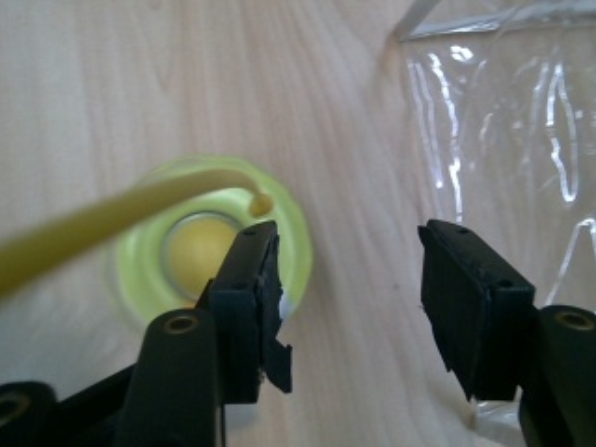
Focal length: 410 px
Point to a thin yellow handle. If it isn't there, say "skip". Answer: (x=64, y=239)
